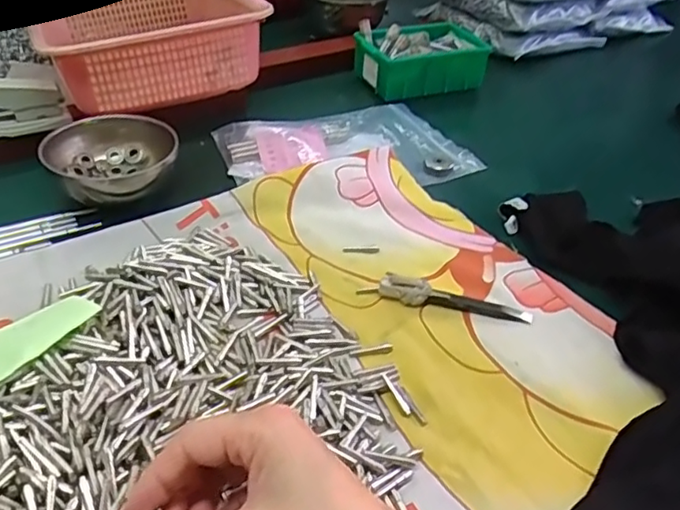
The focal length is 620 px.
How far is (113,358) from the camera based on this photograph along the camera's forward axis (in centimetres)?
37.1

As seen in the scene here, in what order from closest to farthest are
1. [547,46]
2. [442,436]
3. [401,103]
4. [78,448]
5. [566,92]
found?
[78,448] < [442,436] < [401,103] < [547,46] < [566,92]

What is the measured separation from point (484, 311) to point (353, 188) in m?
0.170

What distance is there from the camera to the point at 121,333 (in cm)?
38.3

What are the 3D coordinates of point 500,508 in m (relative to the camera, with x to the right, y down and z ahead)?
(0.084, 0.133, 0.323)

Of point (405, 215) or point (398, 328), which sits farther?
point (405, 215)

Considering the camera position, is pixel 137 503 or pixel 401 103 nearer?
pixel 137 503

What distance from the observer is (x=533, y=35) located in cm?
80.6

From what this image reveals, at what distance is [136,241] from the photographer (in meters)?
0.481

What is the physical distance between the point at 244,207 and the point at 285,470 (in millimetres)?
316

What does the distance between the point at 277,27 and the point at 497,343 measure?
0.612 m

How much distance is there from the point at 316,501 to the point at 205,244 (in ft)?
0.957

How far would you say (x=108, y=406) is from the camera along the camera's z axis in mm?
344

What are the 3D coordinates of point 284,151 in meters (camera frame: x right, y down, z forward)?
(-0.053, -0.099, 0.591)

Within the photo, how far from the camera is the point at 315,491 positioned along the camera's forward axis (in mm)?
227

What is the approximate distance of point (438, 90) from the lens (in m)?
0.724

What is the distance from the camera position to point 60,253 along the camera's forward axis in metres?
0.459

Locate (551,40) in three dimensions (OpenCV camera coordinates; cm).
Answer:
(28.1, -28.5, 82.0)

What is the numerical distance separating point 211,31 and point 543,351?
0.380 metres

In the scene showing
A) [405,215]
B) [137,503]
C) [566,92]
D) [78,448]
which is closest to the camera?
[137,503]

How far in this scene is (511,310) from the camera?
43.8 centimetres

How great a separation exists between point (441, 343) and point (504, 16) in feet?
1.801
